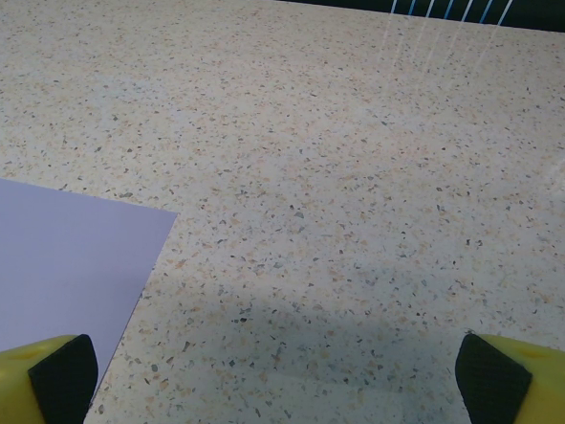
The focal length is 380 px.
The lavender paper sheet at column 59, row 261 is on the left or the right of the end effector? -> left
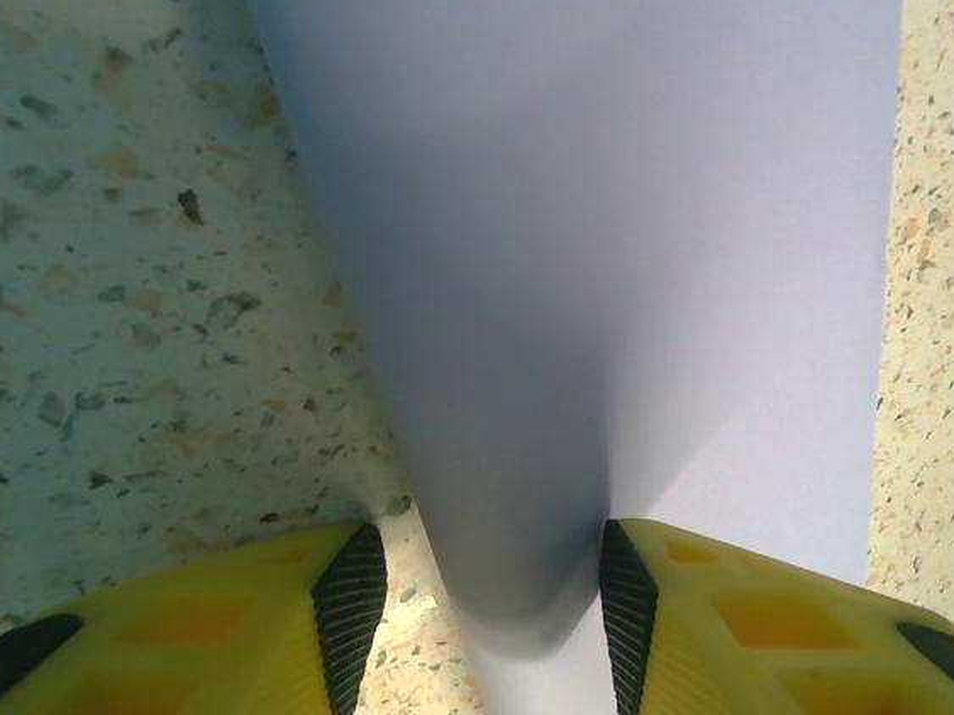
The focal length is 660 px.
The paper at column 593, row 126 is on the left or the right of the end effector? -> right
